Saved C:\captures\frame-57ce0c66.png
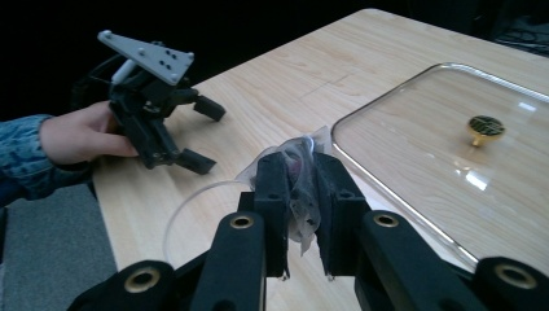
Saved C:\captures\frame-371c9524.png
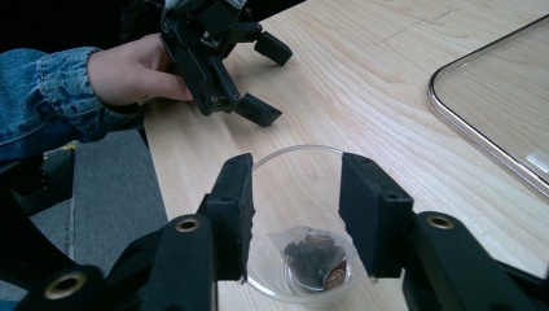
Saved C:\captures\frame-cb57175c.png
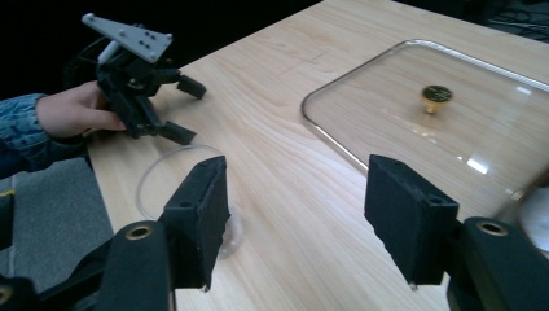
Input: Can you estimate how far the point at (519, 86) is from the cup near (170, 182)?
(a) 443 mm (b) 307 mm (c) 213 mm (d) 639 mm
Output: a
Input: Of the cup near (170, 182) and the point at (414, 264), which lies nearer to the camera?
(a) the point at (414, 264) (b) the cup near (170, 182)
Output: a
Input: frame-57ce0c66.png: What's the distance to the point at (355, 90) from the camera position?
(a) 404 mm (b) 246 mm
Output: a
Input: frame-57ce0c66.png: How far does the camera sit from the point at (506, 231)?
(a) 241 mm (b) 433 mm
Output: a
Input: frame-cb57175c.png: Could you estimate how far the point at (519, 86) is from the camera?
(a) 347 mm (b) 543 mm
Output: a
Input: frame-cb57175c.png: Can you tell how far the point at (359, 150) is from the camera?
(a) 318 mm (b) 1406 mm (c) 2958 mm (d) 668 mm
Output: a
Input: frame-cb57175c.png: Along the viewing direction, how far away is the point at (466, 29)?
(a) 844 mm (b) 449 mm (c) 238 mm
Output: b
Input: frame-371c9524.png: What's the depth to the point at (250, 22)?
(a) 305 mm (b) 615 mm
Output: a
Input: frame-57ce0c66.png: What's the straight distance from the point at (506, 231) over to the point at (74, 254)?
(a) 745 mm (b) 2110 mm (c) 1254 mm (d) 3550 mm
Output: c
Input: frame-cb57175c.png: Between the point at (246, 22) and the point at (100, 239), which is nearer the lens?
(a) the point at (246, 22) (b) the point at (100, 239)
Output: a
